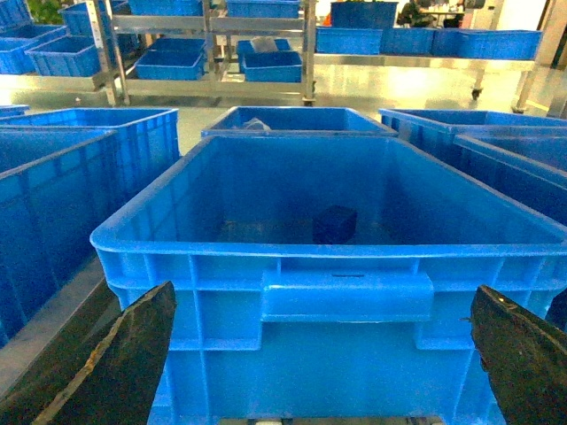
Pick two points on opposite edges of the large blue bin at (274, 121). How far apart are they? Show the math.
Real size ≈ 34.5 cm
Edge pixels: (215, 121), (378, 122)
Size in pixels = √((378 - 215)² + (122 - 121)²) = 163 px
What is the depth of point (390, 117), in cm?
97.7
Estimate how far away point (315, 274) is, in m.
0.219
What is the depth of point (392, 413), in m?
0.284
